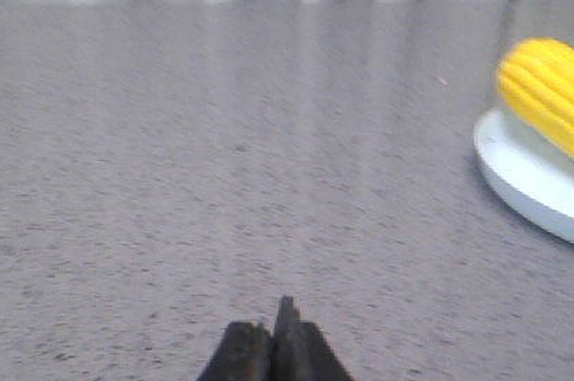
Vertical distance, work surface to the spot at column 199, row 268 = 0.0 cm
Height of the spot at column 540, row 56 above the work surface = 6.0 cm
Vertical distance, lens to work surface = 18.6 cm
